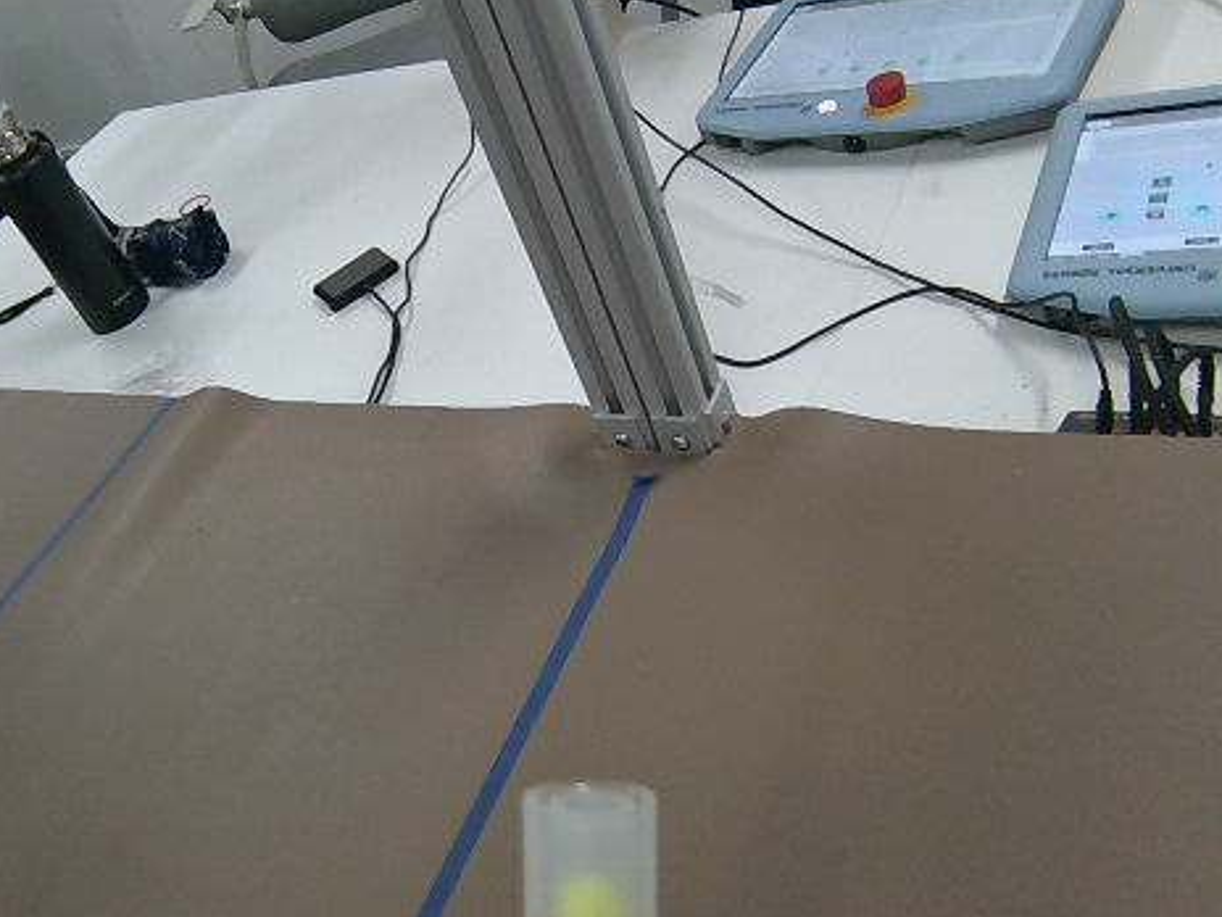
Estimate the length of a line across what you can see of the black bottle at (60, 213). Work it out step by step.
True size ≈ 6.8 cm
Edges: (28, 236), (86, 195)
Apparent size = √((86 − 28)² + (236 − 195)²) = 71 px
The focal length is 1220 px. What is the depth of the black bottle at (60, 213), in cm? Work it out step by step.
Distance from the camera = focal length × true size ÷ apparent size = 1220 × 6.8 ÷ 71 = 116.8 cm
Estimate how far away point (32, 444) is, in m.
0.90
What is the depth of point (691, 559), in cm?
57.1
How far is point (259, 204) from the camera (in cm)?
132.7
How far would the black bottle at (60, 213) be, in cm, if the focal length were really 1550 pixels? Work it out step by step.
Distance from the camera = focal length × true size ÷ apparent size = 1550 × 6.8 ÷ 71 = 148.5 cm
